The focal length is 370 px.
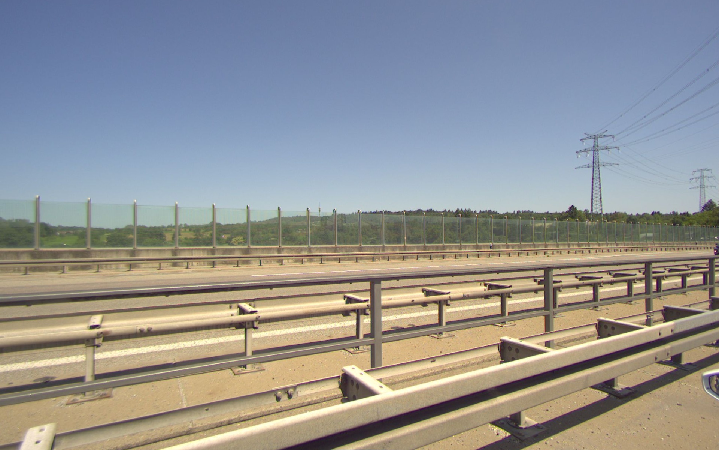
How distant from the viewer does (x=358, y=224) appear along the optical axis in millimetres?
26757

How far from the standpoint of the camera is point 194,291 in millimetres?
10357

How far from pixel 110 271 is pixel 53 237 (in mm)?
3524

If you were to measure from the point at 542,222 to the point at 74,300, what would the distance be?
38733 millimetres

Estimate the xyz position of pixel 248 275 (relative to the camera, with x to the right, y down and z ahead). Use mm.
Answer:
(-4688, 1880, 15211)

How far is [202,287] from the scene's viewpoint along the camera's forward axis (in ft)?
37.6

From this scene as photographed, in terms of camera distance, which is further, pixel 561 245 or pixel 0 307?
pixel 561 245

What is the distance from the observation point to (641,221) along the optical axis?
49.2 m

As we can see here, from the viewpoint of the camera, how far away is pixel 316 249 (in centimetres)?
2500

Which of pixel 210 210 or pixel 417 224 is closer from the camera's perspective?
pixel 210 210

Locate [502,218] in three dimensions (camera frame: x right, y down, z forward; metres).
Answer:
(13.33, -0.81, 35.05)

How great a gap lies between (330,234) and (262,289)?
49.5 feet

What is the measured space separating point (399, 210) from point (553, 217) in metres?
20.0

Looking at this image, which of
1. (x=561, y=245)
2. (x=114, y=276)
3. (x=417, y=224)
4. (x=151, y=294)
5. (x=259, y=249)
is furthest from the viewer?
(x=561, y=245)

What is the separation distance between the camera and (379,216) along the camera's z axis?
91.6ft

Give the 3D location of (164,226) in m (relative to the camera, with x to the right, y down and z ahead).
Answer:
(-11.02, -0.06, 20.55)

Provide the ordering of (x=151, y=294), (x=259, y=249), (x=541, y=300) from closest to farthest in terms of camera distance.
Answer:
1. (x=541, y=300)
2. (x=151, y=294)
3. (x=259, y=249)

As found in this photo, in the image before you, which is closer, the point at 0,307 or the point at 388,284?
the point at 0,307

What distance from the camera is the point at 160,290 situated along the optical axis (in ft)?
34.7

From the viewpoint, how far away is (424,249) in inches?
1111

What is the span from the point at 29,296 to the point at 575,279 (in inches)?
507

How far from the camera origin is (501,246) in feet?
107

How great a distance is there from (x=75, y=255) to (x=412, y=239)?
21.1 metres
